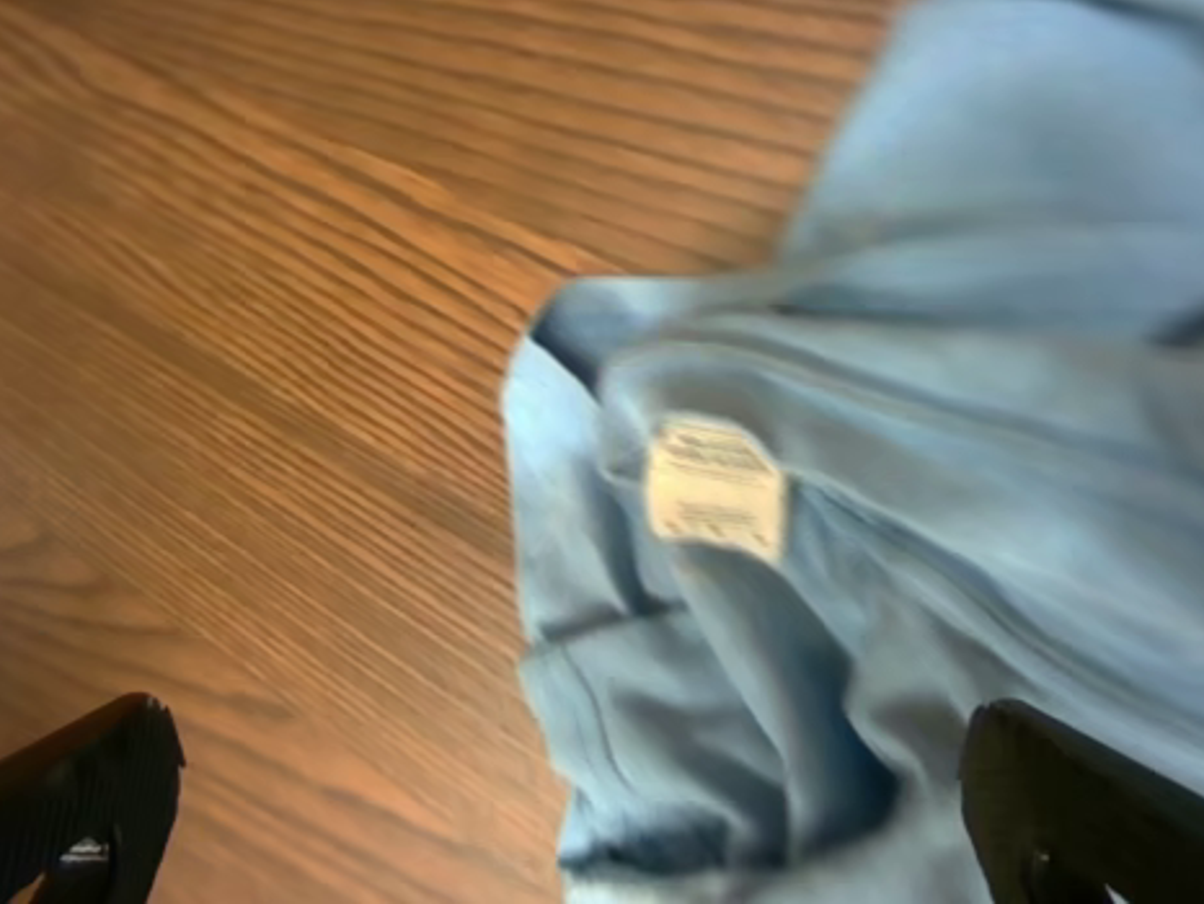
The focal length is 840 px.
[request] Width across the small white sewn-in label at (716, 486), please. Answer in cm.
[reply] Somewhere near 2.7 cm.
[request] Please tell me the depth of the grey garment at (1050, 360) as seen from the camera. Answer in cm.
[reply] Roughly 14.0 cm.
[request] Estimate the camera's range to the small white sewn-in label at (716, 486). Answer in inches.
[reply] Around 6.5 in.
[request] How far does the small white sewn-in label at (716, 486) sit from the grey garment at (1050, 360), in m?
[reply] Roughly 0.062 m.
